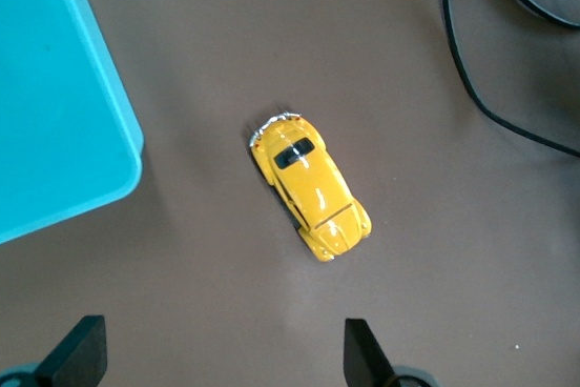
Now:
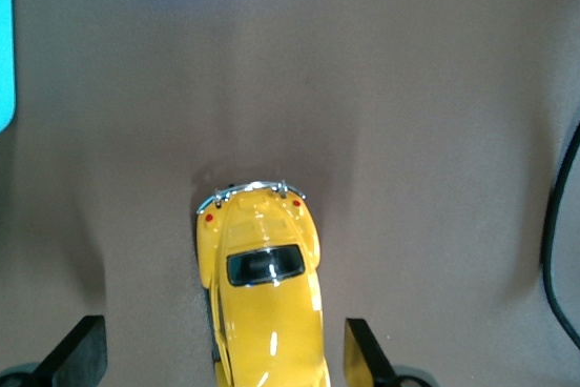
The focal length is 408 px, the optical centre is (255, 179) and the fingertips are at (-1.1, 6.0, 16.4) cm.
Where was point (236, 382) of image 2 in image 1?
[309, 223]
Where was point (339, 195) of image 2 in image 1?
[323, 107]
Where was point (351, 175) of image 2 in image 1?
[323, 92]
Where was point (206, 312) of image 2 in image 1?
[279, 200]
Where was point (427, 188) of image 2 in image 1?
[371, 81]
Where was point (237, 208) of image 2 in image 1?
[268, 134]
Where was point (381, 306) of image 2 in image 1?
[380, 161]
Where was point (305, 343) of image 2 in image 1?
[334, 186]
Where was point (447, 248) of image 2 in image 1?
[403, 110]
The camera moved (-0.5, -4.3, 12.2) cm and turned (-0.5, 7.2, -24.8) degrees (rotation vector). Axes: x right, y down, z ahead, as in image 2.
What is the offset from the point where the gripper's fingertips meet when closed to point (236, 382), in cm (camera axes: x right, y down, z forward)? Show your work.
In image 1: (309, 223)
Lens distortion: small
Without the rotation = (309, 223) rotated by (0.5, -7.2, 24.8) degrees = (237, 227)
Shift in y = 227 - 382 = -155 px
Pixels from centre = 227 - 179 = 48 px
Depth = (focal length * move down - pixels from centre * move ahead) / shift = (408 * (-4.3) - 48 * 12.2) / (-155) = (-1754.4 - 585.6) / (-155) = -2340 / (-155) = 15.1 cm
Right of the camera = (x - centre x) * depth / focal length = (236 - 255) * 15.1 / 408 = -0.7 cm
Down from the camera = (y - centre y) * depth / focal length = (382 - 179) * 15.1 / 408 = 7.5 cm
Offset = (right, down, depth) - fingertips = (-0.7, 7.5, 15.1) - (-1.1, 6.0, 16.4) = (0.4, 1.5, -1.3) cm
Between the fingers? maybe
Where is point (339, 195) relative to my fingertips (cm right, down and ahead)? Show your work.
In image 1: (323, 107)
Lens distortion: small
Without the rotation = (323, 107) rotated by (0.5, -7.2, 24.8) degrees = (297, 129)
Shift in y = 129 - 195 = -66 px
Pixels from centre = 129 - 179 = -50 px
Depth = (focal length * move down - pixels from centre * move ahead) / shift = (408 * (-4.3) - (-50) * 12.2) / (-66) = (-1754.4 - (-610)) / (-66) = -1144.4 / (-66) = 17.3 cm
Right of the camera = (x - centre x) * depth / focal length = (339 - 255) * 17.3 / 408 = 3.6 cm
Down from the camera = (y - centre y) * depth / focal length = (195 - 179) * 17.3 / 408 = 0.7 cm
Offset = (right, down, depth) - fingertips = (3.6, 0.7, 17.3) - (-1.1, 6.0, 16.4) = (4.7, -5.3, 0.9) cm
Between the fingers? no
